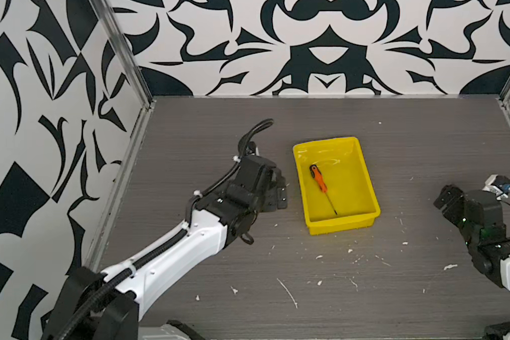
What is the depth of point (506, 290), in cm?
61.9
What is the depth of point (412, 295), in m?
0.850
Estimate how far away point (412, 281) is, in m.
0.867
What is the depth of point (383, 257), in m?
0.900
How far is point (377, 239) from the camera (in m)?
0.932
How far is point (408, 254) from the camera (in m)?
0.918
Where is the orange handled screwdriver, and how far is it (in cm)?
(313, 170), 103.0 cm
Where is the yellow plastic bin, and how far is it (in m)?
(337, 192), 1.019 m
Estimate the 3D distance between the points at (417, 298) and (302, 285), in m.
0.256
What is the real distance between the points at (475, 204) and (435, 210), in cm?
16.1
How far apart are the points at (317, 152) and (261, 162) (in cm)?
42.5
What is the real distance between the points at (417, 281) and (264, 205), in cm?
39.4
